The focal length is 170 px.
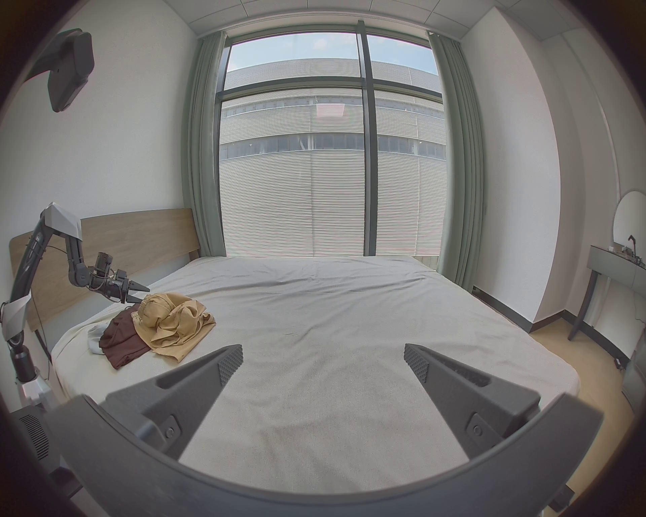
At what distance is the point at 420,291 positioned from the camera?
792 millimetres

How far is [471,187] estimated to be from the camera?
3.881 ft

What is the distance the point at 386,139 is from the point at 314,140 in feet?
2.078

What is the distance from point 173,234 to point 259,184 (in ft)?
2.796

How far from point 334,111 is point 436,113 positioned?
1.002 m

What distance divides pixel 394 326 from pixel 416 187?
133.0 centimetres

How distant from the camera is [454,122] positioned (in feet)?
3.492

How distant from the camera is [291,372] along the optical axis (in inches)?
15.52

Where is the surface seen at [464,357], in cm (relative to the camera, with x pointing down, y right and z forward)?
(27.6, 39.6, 35.8)

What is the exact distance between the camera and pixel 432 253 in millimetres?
1508

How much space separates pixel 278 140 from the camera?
1.369 metres

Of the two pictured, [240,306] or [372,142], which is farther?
[372,142]

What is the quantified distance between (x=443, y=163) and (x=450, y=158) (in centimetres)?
11.8

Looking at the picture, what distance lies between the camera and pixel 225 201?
1483mm

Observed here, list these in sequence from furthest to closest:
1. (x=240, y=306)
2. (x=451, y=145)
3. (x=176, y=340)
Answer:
(x=451, y=145)
(x=240, y=306)
(x=176, y=340)

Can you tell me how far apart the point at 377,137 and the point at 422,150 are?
1.492 feet

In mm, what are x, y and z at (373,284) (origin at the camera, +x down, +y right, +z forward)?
(138, 271, 896)

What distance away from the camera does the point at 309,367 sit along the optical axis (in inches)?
16.07

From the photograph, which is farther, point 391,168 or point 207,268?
point 391,168

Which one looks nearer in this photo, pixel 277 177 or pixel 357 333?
pixel 357 333

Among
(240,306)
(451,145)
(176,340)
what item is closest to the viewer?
(176,340)

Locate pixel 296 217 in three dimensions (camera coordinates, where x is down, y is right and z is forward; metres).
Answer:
(-0.366, -0.227, 1.536)

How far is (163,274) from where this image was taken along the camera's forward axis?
1.031 meters
